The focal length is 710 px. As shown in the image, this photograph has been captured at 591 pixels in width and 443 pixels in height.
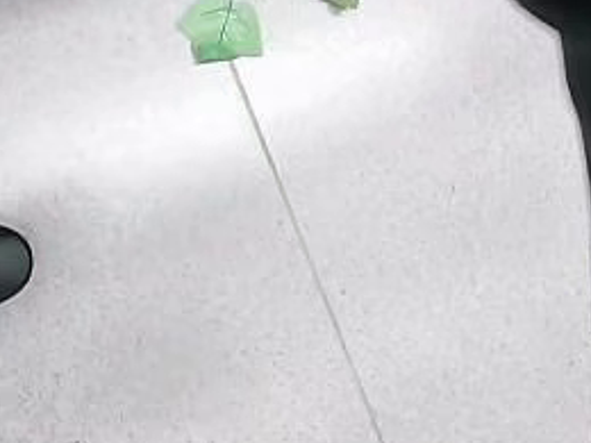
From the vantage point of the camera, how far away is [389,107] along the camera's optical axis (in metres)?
0.723

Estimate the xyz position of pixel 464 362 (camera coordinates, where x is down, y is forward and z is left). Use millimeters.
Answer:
(139, 702, -168)

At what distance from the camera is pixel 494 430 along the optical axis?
0.701 m

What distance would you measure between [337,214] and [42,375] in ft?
0.960

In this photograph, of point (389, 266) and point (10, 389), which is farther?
point (389, 266)

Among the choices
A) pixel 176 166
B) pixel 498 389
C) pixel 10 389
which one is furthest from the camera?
pixel 498 389

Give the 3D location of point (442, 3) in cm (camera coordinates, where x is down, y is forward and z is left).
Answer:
(-24.1, 76.8, -16.2)

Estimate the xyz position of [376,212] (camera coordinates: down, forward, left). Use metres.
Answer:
(-0.009, 0.698, -0.080)

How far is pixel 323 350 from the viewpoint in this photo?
65.9cm

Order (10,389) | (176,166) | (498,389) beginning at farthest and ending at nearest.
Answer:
(498,389) > (176,166) > (10,389)

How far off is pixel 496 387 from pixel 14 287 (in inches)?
18.00

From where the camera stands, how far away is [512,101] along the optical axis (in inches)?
30.61

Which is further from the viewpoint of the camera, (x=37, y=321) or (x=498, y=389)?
(x=498, y=389)

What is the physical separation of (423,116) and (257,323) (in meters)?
0.278

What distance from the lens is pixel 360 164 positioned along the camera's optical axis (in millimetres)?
701

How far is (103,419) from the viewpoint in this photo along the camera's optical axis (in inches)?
23.45

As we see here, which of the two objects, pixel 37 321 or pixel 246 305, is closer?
pixel 37 321

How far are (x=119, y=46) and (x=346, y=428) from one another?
0.403 meters

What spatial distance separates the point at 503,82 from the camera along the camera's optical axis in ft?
2.547

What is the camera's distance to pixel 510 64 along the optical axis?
2.575 ft

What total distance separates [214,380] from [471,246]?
11.54 inches

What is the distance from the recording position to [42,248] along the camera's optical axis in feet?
1.966

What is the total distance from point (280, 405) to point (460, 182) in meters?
0.291
